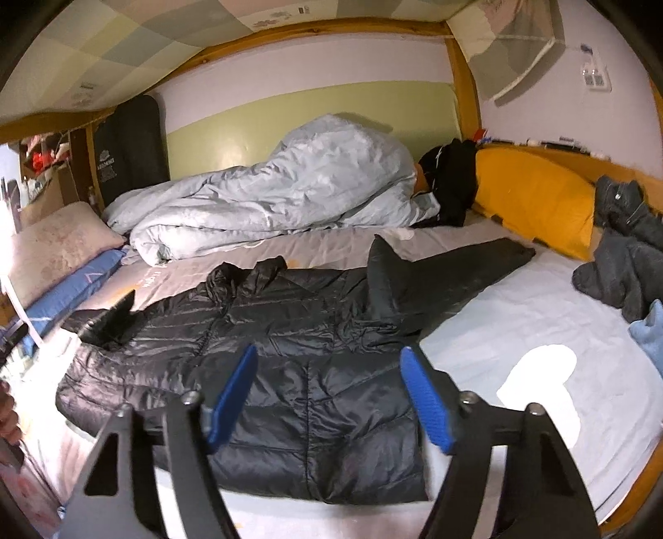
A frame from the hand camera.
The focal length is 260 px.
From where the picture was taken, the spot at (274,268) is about 48.7 centimetres away.
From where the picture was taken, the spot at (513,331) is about 26.9 centimetres away.
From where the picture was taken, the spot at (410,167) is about 72.0 centimetres away.
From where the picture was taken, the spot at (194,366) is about 25.4 centimetres away.
